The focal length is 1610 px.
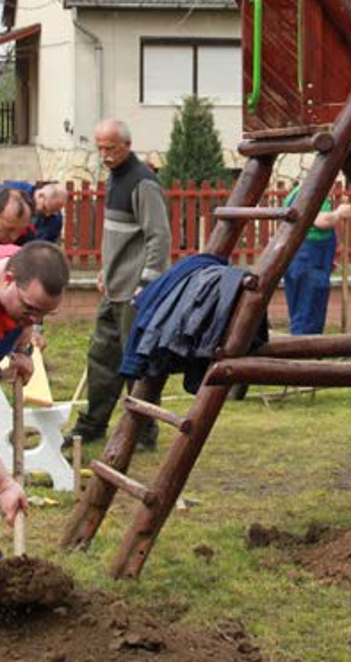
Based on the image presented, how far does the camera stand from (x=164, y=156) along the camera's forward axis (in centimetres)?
3100

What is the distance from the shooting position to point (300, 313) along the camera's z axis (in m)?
13.0

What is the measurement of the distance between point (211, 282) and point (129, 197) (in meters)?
3.10

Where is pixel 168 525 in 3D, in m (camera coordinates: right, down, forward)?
(-0.04, 1.01, 8.41)

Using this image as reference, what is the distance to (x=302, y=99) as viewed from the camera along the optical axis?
6.79 metres

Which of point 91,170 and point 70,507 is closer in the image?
point 70,507

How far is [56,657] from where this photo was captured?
4877 millimetres

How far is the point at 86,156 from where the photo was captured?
31.9 metres

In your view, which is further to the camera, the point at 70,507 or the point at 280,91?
the point at 70,507

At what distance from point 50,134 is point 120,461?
2782 centimetres

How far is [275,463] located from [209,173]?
1923 cm

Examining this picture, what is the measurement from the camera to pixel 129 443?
7.27 meters

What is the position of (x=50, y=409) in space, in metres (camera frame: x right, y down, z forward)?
(-0.69, 0.44, 9.00)

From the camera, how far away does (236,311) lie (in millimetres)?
6671

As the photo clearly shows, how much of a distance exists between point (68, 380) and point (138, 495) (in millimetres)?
7281

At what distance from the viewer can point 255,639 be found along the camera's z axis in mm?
6275

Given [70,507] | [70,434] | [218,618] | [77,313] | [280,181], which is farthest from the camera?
[280,181]

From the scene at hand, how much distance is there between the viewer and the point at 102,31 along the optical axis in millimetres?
31835

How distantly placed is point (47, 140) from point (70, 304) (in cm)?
1745

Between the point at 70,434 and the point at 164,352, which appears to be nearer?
the point at 164,352

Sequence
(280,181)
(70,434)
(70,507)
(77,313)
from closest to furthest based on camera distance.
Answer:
(70,507)
(70,434)
(77,313)
(280,181)

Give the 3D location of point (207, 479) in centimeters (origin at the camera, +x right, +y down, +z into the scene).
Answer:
(20, 90, 987)

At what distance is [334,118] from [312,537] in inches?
88.0
